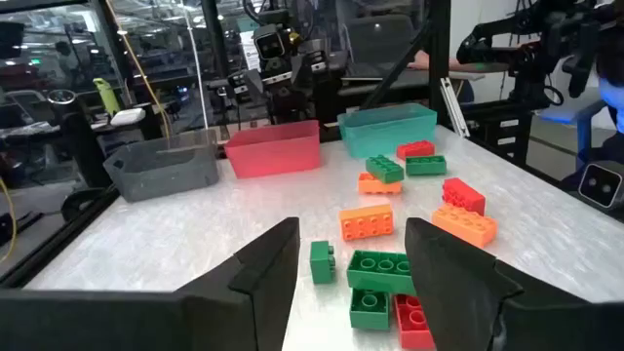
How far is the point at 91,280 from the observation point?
1.306 ft

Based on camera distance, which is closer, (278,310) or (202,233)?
(278,310)

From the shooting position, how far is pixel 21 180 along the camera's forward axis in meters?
2.98

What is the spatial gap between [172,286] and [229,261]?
345 mm

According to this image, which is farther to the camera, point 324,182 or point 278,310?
point 324,182

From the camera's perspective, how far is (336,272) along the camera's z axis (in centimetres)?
34.7

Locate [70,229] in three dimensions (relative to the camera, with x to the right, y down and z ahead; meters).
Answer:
(-0.395, 0.081, 0.505)

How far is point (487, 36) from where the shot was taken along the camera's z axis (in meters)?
0.74

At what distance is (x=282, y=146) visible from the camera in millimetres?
596

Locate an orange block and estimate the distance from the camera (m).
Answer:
(368, 223), 0.384 m

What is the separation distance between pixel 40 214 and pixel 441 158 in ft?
10.44

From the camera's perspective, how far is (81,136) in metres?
1.66

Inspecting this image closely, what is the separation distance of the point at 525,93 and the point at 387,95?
0.34 metres

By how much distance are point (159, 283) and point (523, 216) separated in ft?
1.48

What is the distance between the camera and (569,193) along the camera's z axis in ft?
1.36

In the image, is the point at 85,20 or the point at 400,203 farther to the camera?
the point at 85,20

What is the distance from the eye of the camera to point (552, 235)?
0.35 m

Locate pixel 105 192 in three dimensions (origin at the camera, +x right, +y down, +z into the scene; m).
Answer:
(-0.404, 0.026, 0.606)
